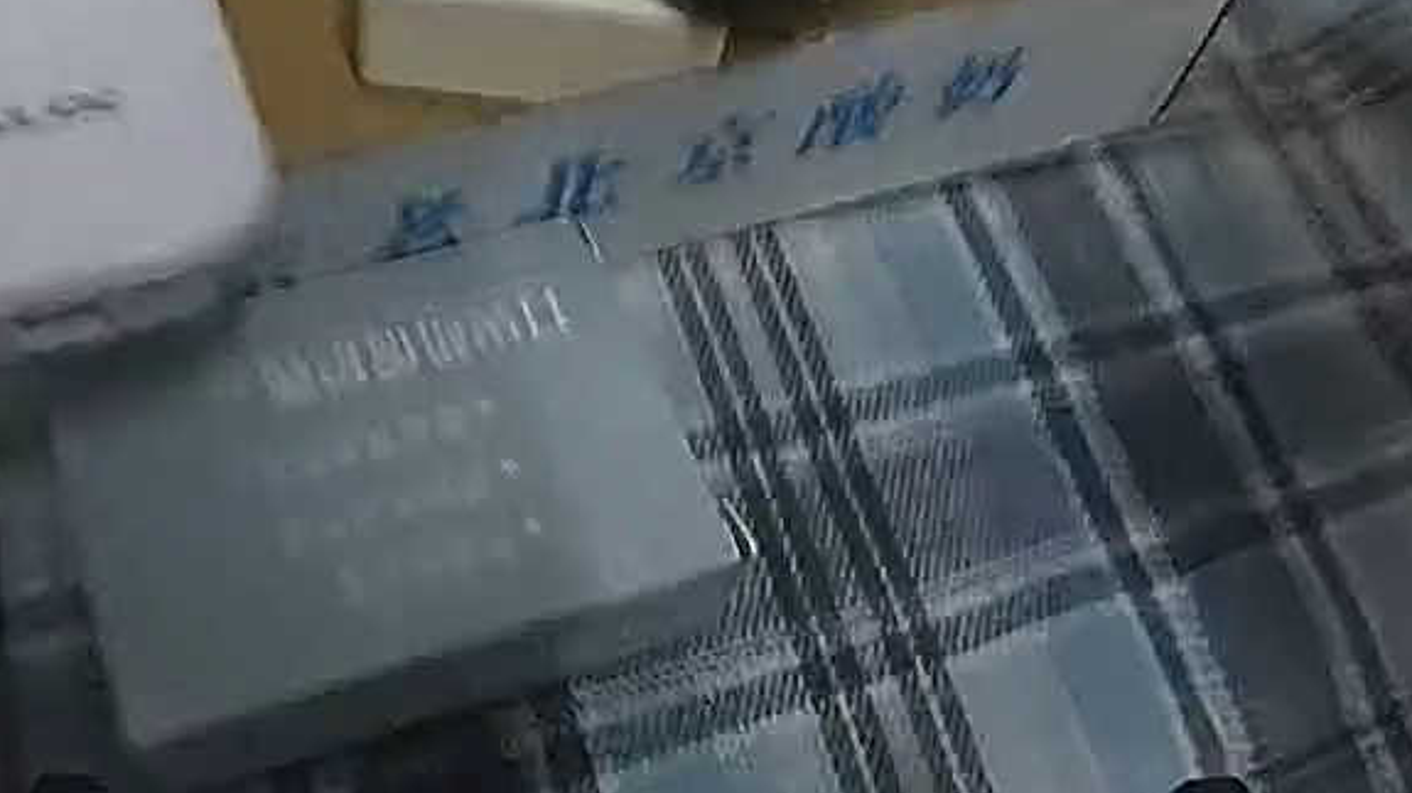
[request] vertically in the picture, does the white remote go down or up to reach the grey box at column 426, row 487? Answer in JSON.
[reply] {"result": "down"}
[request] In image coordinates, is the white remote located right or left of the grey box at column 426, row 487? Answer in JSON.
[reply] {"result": "left"}
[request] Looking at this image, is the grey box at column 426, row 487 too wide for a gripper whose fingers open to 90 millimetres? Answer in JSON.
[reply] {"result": false}
